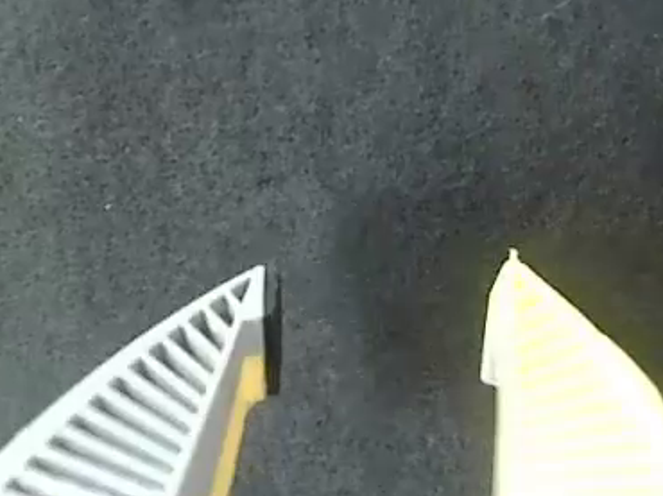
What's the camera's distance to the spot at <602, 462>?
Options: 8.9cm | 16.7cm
8.9cm
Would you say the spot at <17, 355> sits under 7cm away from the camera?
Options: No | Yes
No
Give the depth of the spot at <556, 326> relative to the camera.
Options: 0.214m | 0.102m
0.102m
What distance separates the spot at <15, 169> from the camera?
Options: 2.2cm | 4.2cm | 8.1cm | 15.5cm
15.5cm
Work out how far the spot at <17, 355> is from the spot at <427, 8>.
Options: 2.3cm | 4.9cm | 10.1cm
10.1cm
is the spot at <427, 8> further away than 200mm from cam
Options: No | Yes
No
